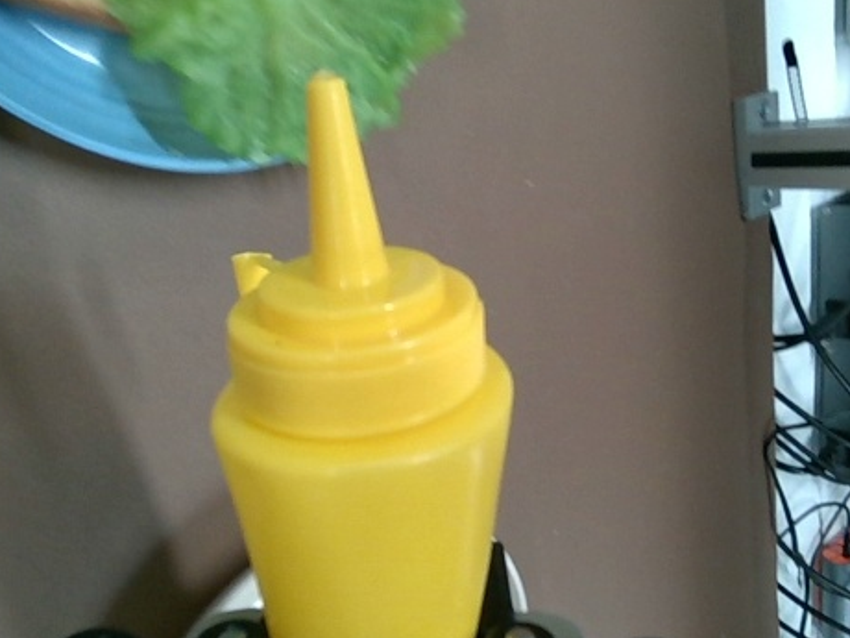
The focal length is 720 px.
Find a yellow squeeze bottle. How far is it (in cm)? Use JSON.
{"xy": [361, 426], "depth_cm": 9.2}
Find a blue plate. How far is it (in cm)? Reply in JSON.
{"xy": [69, 78], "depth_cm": 22.4}
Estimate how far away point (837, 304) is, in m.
0.566
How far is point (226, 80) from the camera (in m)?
0.225
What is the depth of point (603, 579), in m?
0.454
